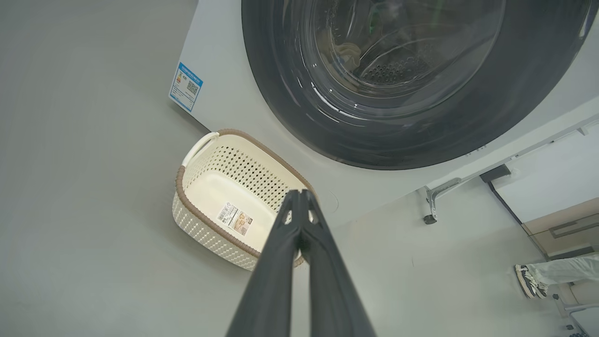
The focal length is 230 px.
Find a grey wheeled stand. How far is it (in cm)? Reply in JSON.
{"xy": [433, 192], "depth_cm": 128.3}
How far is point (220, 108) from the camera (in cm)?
55.7
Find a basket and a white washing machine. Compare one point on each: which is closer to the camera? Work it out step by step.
Basket: pixel (236, 179), depth ≈ 59.3 cm
White washing machine: pixel (398, 91), depth ≈ 43.8 cm
Comparison: 43.8 < 59.3
Closer to the camera: white washing machine
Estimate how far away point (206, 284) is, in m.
0.45
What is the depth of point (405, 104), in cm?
43.7
